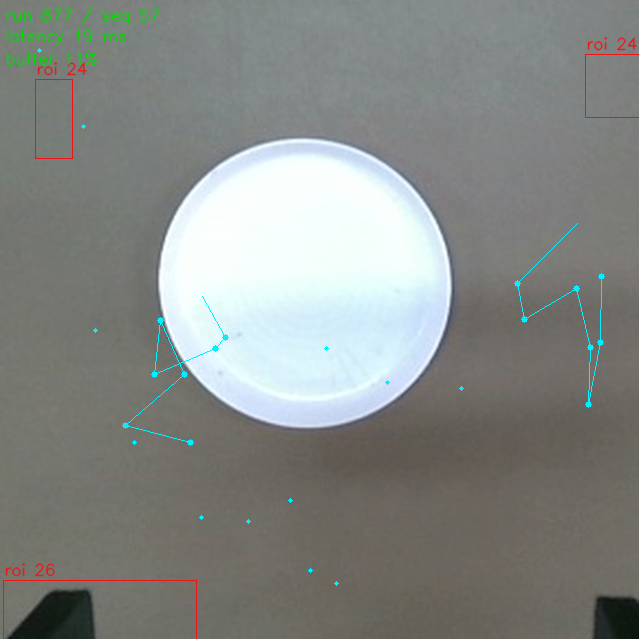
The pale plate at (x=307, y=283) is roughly 19 centimetres across.
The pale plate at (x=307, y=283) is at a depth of 56 centimetres.
